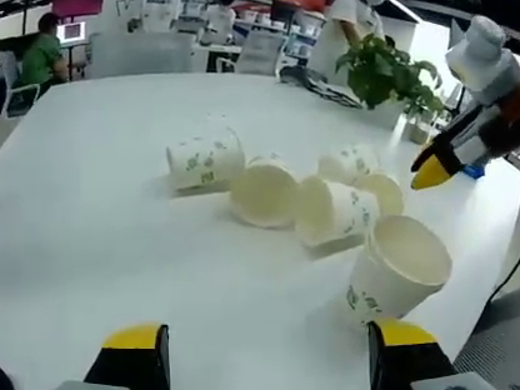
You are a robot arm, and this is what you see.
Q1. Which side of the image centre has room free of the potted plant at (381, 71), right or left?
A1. Left

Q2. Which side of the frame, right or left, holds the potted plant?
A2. Right

